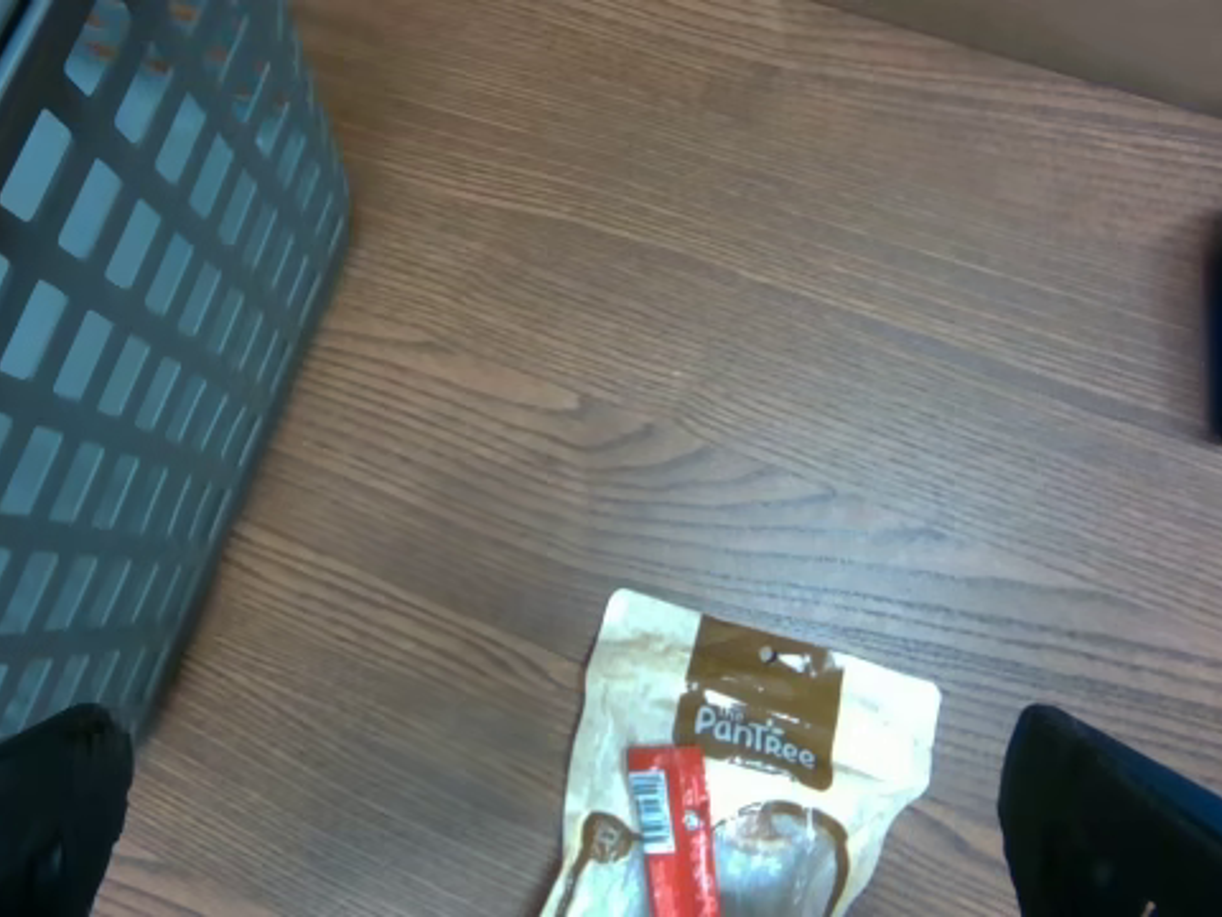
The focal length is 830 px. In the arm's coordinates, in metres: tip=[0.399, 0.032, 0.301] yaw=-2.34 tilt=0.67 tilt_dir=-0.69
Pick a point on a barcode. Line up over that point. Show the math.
Barcode: at (645, 780)
Going straight down, the gripper lands at: (582, 664)
Gap right in the image: about 0.028 m
Gap up in the image: about -0.048 m
Image right, in the arm's axes = (cos(yaw), sin(yaw)) = (cos(-2.34), sin(-2.34)) = (-0.696, -0.718)
Image up, in the arm's axes = (-sin(yaw), cos(yaw)) = (0.718, -0.696)
Move = gap right * image right + gap up * image up = 0.028 * (-0.696, -0.718) + (-0.048) * (0.718, -0.696) = (-0.054, 0.013) m
Target = tip + move = (0.399, 0.032) + (-0.054, 0.013) = (0.345, 0.045) m
Length of the move = sqrt((-0.054)^2 + 0.013^2) = 0.056 m
Lined up before the move (within 0.02 m)? 0.056 >= 0.02, so no
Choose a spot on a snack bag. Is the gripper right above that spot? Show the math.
Snack bag: at (754, 737)
Going straight down, the gripper lands at: (582, 664)
Gap right in the image: about 0.076 m
Gap up in the image: about -0.030 m
Image right, in the arm's axes = (cos(yaw), sin(yaw)) = (cos(-2.34), sin(-2.34)) = (-0.696, -0.718)
Image up, in the arm's axes = (-sin(yaw), cos(yaw)) = (0.718, -0.696)
Move = gap right * image right + gap up * image up = 0.076 * (-0.696, -0.718) + (-0.030) * (0.718, -0.696) = (-0.074, -0.034) m
Target = tip + move = (0.399, 0.032) + (-0.074, -0.034) = (0.325, -0.002) m
Length of the move = sqrt((-0.074)^2 + (-0.034)^2) = 0.081 m
Lined up (within 0.02 m)? 0.081 >= 0.02, so no
